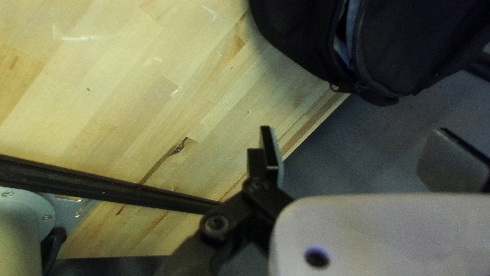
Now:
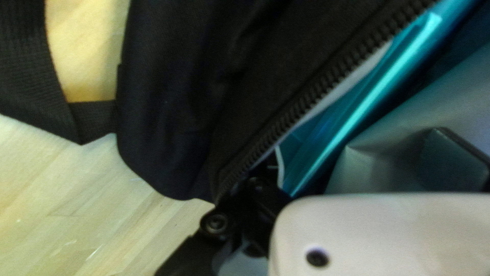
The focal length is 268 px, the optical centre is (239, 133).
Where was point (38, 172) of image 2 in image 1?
out of view
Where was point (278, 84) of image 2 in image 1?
moved
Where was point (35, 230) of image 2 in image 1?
[132, 20]
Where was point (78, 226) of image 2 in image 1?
[163, 40]
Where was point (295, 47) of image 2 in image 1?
moved
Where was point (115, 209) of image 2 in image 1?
[191, 41]
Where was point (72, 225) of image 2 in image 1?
[158, 36]
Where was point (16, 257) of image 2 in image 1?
[121, 45]
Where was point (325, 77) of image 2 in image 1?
moved
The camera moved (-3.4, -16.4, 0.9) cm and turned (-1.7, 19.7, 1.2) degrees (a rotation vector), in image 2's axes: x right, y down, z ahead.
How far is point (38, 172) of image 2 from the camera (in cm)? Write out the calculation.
In image 1: out of view, so can't triangulate
Estimated depth ≈ 14.7 cm
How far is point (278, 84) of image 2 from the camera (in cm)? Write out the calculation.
In image 1: it moved, so can't triangulate
Estimated depth ≈ 9.8 cm
